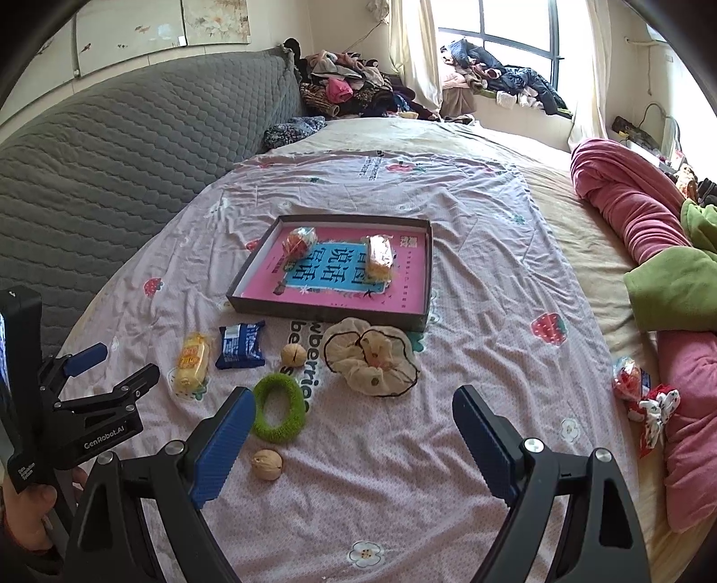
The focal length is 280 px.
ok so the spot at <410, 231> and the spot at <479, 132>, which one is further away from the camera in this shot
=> the spot at <479, 132>
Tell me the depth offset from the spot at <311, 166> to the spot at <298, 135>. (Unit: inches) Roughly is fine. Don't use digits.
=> thirteen inches
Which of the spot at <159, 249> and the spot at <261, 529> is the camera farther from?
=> the spot at <159, 249>
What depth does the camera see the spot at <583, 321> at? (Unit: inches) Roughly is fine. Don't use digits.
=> thirteen inches
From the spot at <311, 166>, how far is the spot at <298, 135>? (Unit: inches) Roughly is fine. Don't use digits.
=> twenty-one inches
